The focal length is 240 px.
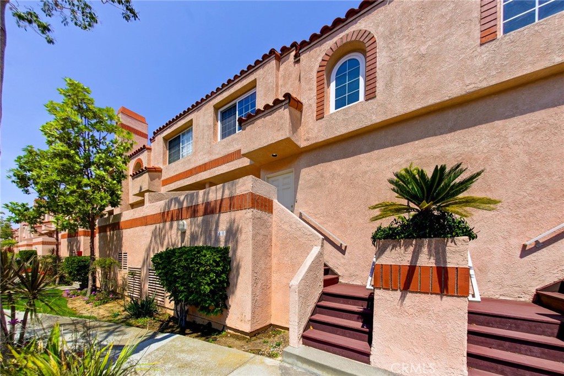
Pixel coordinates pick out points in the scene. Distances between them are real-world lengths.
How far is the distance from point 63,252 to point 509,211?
76.1 ft

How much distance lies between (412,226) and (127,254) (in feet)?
32.7

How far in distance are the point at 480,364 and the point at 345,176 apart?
443 centimetres

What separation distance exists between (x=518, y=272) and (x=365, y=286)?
2.84 m

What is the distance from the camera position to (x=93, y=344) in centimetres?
315

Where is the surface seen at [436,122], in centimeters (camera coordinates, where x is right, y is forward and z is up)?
(357, 558, 152)

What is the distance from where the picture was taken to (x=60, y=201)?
30.0 ft

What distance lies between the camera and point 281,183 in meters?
8.30

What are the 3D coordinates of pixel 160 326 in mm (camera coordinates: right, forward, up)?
(-3233, 6395, -3671)

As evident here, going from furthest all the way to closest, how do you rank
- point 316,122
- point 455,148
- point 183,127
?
point 183,127
point 316,122
point 455,148

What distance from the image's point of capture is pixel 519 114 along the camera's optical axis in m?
4.73

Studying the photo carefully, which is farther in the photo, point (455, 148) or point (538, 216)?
point (455, 148)

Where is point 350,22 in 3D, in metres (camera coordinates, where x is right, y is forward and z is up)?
(1.91, 6.79, 4.65)

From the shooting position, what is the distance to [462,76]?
16.8 ft

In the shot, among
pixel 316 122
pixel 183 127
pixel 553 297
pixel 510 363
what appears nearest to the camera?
pixel 510 363

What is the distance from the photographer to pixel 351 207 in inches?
254

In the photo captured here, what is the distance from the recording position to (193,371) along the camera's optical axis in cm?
395

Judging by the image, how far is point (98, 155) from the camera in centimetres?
990

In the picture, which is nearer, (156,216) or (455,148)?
(455,148)

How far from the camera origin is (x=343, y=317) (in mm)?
4562

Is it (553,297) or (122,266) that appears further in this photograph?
(122,266)

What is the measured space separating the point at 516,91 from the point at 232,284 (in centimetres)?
720

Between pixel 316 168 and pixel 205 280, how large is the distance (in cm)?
425
